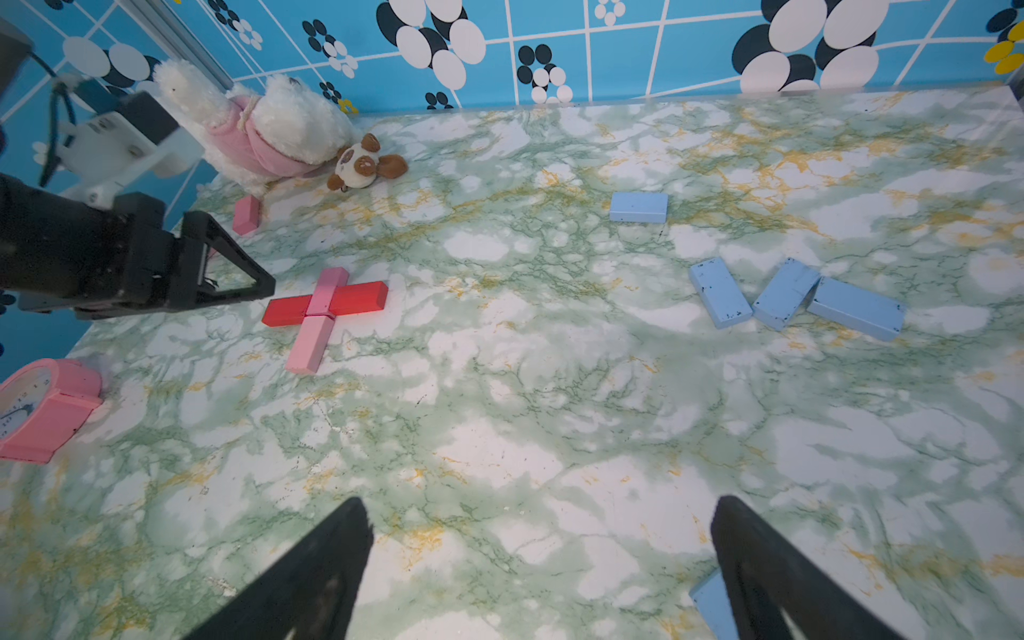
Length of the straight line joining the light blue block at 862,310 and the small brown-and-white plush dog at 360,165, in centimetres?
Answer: 58.0 centimetres
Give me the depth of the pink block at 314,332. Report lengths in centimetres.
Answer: 39.7 centimetres
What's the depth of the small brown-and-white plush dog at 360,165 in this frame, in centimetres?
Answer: 49.7 centimetres
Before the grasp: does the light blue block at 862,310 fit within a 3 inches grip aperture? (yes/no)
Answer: Yes
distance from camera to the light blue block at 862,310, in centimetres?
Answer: 29.4 centimetres
